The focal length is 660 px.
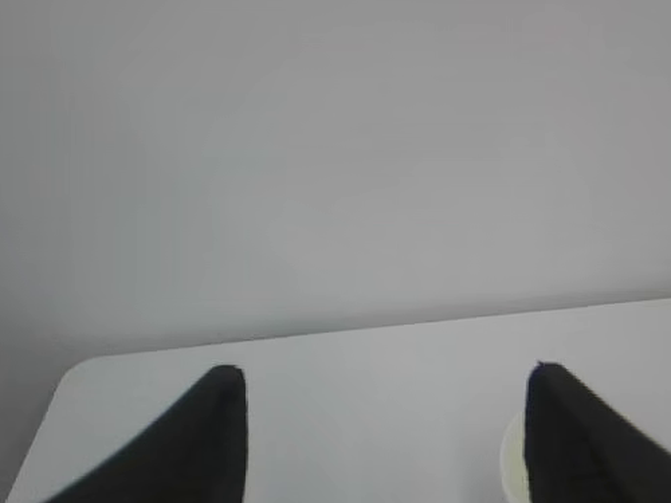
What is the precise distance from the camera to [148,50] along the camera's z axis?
48.8 cm

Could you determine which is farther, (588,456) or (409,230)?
(409,230)

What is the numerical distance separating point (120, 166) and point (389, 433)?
1.022 ft

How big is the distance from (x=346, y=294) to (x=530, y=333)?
17.7 cm

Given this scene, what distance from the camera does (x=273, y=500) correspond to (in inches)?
20.19

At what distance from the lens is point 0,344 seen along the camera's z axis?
682 mm

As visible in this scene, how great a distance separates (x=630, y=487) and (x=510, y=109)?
46.7 centimetres

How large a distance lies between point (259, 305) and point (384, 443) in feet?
0.634

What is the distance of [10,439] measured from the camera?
27.66 inches

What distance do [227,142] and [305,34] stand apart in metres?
0.113

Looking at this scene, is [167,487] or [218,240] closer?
[167,487]

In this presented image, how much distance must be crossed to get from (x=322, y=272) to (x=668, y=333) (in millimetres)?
316

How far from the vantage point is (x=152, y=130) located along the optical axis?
0.531 meters

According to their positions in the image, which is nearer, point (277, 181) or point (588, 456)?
point (588, 456)

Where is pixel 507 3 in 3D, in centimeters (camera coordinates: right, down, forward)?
(12.1, -17.4, 45.5)

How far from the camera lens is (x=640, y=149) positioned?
529 millimetres

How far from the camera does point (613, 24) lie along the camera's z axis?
463 millimetres

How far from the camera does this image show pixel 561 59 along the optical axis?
0.480m

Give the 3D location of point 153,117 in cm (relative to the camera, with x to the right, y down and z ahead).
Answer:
(-14.1, -10.5, 52.3)

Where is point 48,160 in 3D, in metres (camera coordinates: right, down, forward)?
(-0.232, -0.074, 0.553)

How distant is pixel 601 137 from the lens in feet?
1.714
